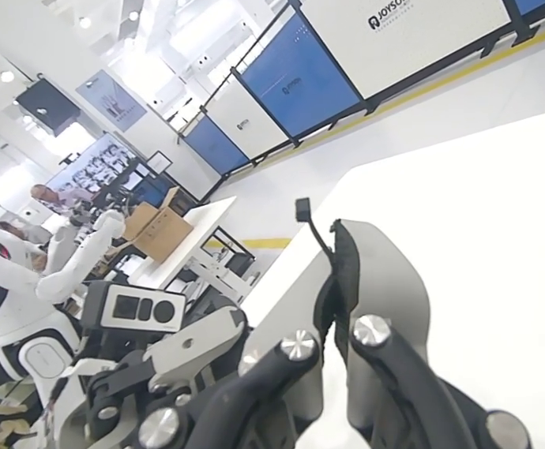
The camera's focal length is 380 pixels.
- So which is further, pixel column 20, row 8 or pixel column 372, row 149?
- Pixel column 20, row 8.
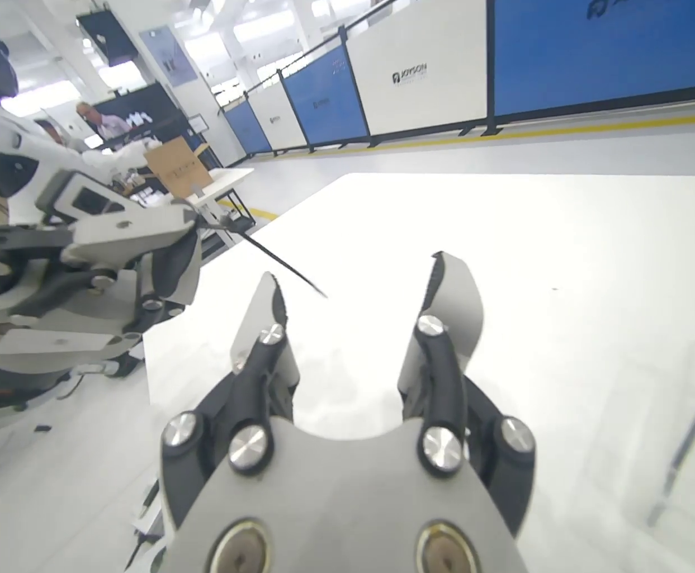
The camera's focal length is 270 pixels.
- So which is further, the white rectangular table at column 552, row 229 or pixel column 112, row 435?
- Pixel column 112, row 435.
